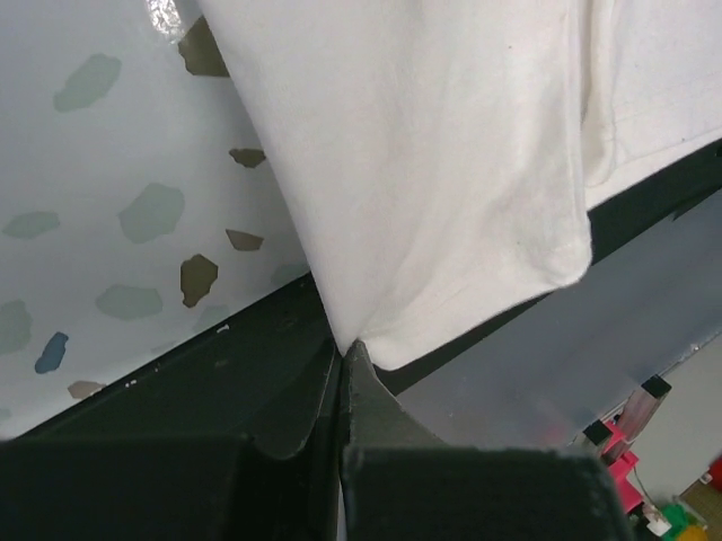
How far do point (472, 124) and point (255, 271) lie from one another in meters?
0.087

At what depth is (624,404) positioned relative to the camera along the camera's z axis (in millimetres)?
631

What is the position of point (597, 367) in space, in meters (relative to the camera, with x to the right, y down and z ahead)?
(0.227, 0.093, 0.433)

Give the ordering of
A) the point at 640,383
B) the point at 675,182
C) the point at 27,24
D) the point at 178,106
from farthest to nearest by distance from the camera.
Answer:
the point at 640,383 > the point at 675,182 > the point at 178,106 > the point at 27,24

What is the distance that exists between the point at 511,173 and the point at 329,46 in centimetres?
8.0

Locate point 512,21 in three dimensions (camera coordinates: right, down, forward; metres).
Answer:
(0.044, -0.077, 0.132)

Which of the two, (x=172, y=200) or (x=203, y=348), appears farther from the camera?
(x=203, y=348)

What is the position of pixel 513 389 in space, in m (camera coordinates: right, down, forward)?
(0.113, 0.090, 0.342)

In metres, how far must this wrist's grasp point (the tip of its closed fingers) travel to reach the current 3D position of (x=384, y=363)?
0.018

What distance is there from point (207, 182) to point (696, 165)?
289 millimetres

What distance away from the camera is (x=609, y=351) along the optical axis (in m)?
0.420

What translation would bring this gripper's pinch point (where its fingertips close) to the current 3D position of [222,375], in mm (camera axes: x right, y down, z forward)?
(-48, 15, 20)

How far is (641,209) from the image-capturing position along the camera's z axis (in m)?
0.265

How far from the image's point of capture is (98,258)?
0.119 meters

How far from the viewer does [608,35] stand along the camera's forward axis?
14.7 centimetres

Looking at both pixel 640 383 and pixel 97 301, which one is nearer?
pixel 97 301

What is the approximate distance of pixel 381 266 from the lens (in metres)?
0.142

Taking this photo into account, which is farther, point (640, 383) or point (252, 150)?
point (640, 383)

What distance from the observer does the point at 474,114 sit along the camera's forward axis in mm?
141

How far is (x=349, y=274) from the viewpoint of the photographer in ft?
0.440

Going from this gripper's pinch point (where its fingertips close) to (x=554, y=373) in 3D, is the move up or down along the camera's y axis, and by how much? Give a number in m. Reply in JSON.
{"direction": "down", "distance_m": 0.060}

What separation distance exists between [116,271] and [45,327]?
0.026 meters

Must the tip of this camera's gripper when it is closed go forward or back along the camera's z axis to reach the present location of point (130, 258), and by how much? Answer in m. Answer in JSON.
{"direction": "back", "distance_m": 0.024}

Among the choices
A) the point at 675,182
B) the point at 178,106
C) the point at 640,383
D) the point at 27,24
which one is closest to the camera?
the point at 27,24

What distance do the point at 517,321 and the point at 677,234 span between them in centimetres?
16.2

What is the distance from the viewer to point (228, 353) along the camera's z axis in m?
0.163

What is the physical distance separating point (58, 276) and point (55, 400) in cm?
4.9
